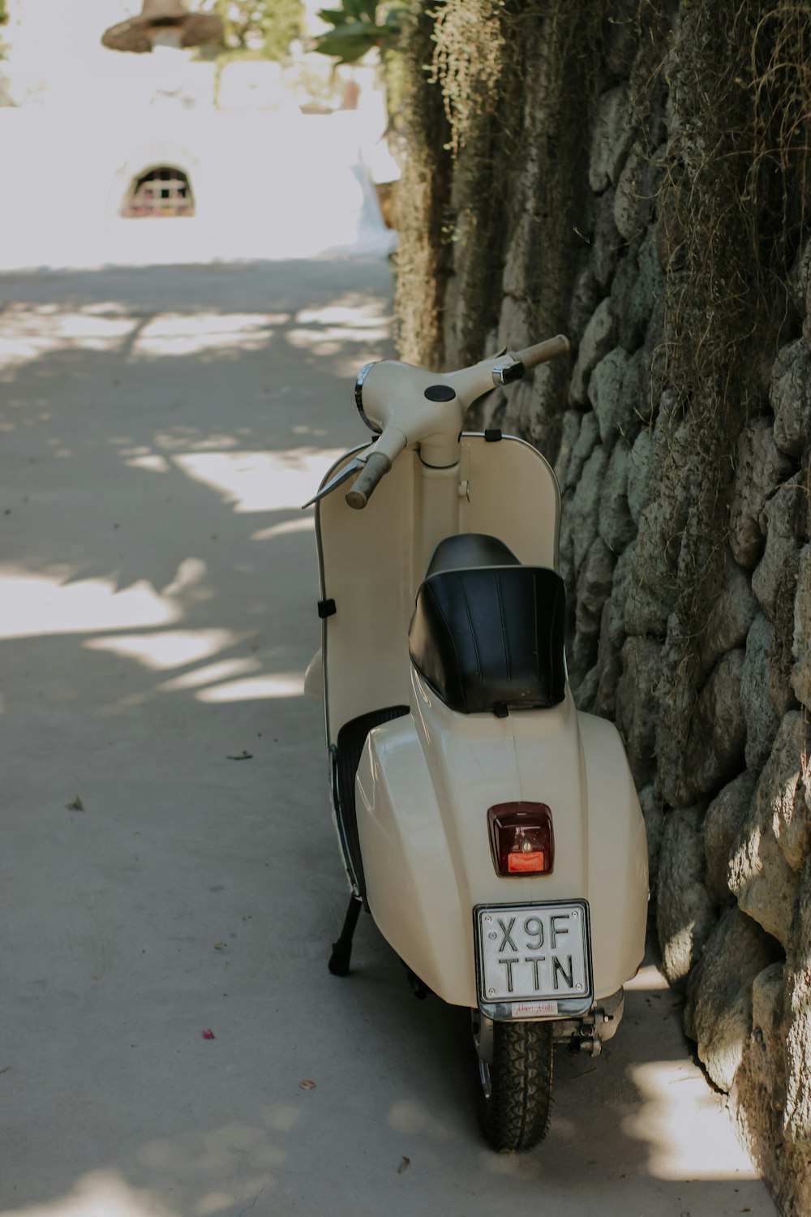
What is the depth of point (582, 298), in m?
3.943
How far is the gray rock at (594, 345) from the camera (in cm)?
374.4
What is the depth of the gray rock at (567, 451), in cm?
409.8
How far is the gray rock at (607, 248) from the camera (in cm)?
372.9
